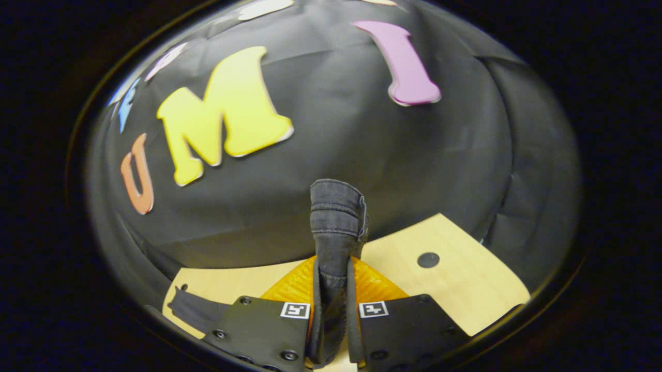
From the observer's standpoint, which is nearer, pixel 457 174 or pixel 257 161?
pixel 257 161

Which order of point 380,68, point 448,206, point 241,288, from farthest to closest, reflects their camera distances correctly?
point 448,206
point 241,288
point 380,68

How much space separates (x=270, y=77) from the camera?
24.2 cm

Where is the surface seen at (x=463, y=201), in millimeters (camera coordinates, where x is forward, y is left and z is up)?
(433, -446, -43)

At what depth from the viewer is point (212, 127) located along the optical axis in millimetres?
267

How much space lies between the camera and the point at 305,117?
0.28 m

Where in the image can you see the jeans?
(336, 212)

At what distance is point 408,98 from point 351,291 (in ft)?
1.23

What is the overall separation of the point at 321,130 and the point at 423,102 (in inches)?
9.35

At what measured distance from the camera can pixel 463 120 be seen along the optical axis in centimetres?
31.1

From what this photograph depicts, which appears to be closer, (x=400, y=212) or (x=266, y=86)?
(x=266, y=86)

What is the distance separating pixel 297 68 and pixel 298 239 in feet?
1.49

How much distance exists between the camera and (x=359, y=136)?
0.30 metres

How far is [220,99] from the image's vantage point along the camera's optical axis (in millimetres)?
246

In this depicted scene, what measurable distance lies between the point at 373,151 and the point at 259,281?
49.9 centimetres

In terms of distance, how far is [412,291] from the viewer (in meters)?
0.24

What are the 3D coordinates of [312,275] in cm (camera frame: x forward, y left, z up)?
(10.6, 1.4, -7.1)

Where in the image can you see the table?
(465,278)

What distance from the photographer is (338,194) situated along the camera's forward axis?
0.14 meters
